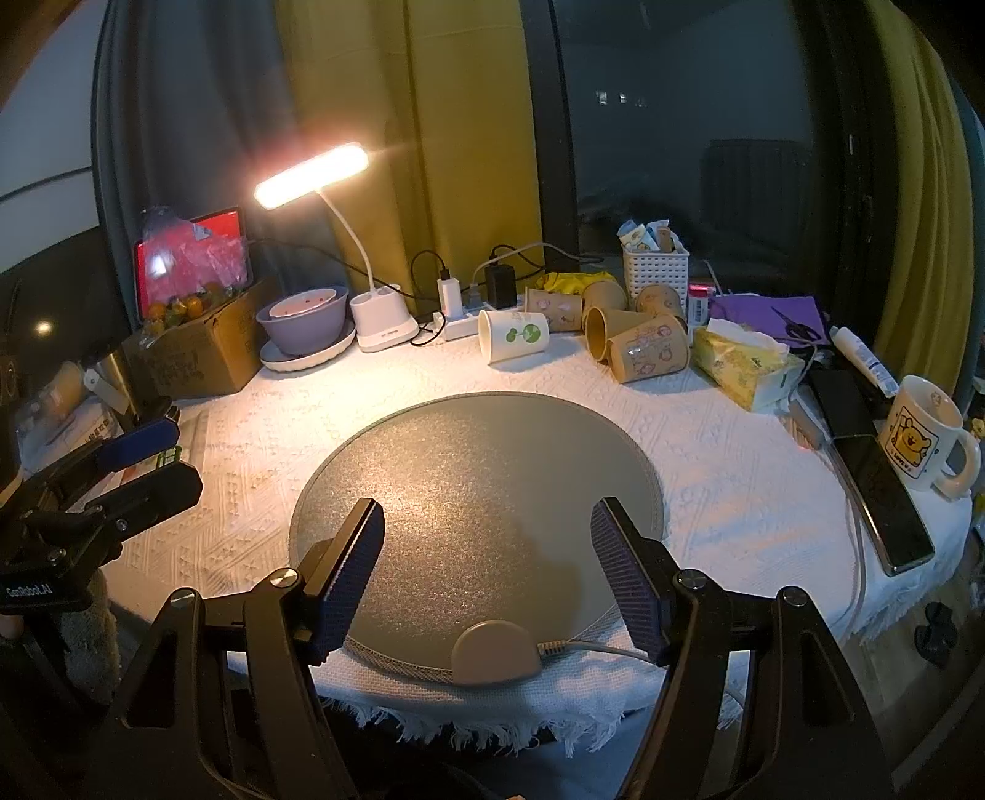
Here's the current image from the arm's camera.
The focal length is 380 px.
For a time-of-flight sensor at the lens, would the lamp or the brown cup at 651,348 return its echo earlier? Answer the lamp or the brown cup at 651,348. the brown cup
Sharing only one half of the picture, right or left, which half would mostly leave out the brown cup at 651,348? left
Suppose the planner flips the frame vertically. Which side, right or left, holds the brown cup at 651,348? right
On which side should I place a label so it sits over the white basket at 644,268, left or right? right
